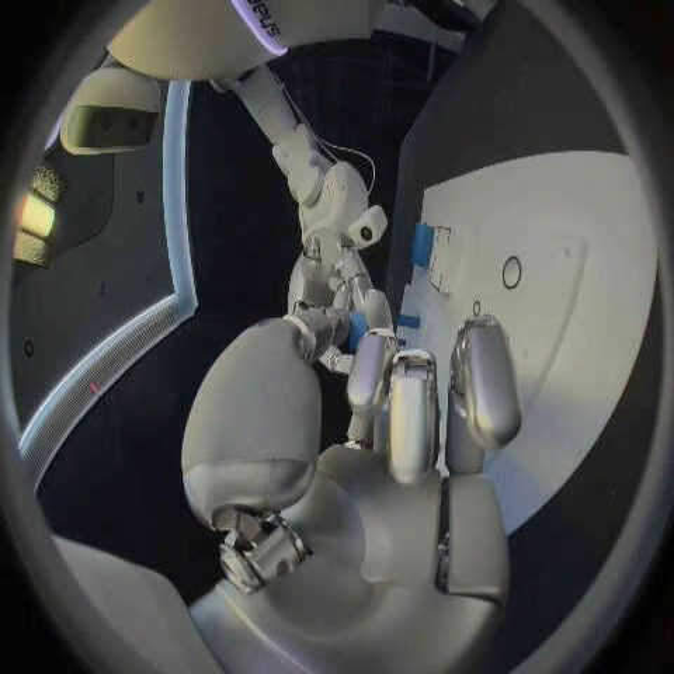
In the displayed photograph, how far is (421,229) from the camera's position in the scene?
27.7cm

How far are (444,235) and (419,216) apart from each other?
0.184 m

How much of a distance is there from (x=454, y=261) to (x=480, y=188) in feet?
0.257

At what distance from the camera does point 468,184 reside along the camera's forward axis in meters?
0.169

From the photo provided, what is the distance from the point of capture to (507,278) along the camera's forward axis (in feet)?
0.376

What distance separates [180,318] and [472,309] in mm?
2281

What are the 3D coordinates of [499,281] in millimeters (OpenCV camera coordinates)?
(136, -37, 125)

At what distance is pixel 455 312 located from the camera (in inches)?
8.04

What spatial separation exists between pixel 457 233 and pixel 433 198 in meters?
0.130

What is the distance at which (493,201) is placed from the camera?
0.416ft

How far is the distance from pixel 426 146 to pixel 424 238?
0.672 ft

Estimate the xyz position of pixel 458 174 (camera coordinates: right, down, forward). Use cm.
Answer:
(16.1, -17.3, 19.2)

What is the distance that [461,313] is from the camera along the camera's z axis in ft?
0.622

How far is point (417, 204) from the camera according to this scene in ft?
1.222

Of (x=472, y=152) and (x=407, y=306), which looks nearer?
(x=472, y=152)

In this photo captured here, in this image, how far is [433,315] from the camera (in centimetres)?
27.3

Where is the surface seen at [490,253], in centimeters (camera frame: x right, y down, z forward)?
(14.0, -6.1, 13.7)

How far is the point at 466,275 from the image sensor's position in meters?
0.180

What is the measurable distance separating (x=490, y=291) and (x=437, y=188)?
20.9 cm
